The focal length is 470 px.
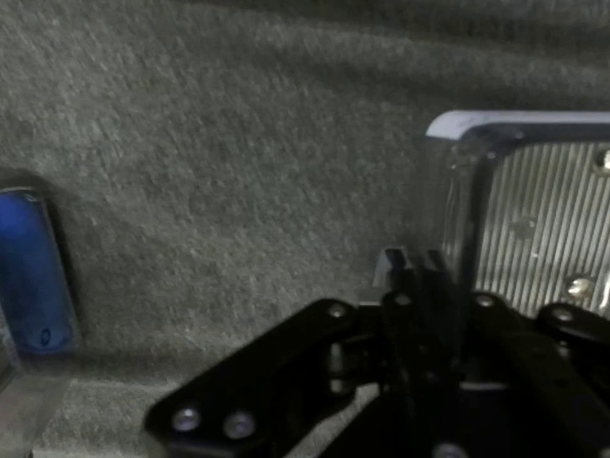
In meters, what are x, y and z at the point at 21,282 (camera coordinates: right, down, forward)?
(-0.101, 0.019, 0.174)

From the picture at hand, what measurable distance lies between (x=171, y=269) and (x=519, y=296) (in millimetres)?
138

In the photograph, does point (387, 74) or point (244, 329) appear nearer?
point (387, 74)

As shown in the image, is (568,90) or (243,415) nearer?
(243,415)

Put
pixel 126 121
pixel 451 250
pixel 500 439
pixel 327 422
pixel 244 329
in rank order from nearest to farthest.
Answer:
1. pixel 500 439
2. pixel 327 422
3. pixel 451 250
4. pixel 126 121
5. pixel 244 329

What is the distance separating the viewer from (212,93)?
0.528ft

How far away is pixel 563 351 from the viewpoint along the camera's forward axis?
11.0 centimetres

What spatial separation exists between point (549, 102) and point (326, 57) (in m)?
0.077

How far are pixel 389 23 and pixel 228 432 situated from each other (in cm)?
12.6

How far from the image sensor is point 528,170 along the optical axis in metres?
0.159

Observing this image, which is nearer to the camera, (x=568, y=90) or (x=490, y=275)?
(x=568, y=90)

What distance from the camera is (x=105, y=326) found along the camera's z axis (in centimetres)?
20.3

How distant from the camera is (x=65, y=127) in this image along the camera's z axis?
0.170m

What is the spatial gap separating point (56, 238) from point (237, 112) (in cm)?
8.9

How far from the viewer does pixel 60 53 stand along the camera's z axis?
0.160m

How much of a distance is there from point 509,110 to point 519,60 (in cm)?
1.6

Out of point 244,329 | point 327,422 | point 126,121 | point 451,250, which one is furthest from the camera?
point 244,329

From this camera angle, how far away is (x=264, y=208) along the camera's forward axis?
176 mm

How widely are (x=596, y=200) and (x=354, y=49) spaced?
0.333ft

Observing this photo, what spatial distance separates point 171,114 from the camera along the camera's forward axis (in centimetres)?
16.5

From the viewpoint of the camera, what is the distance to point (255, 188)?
0.173m

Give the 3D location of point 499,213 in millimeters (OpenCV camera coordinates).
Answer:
(71, -6, 165)

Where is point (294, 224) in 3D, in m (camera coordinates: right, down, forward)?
(-0.004, -0.002, 0.177)
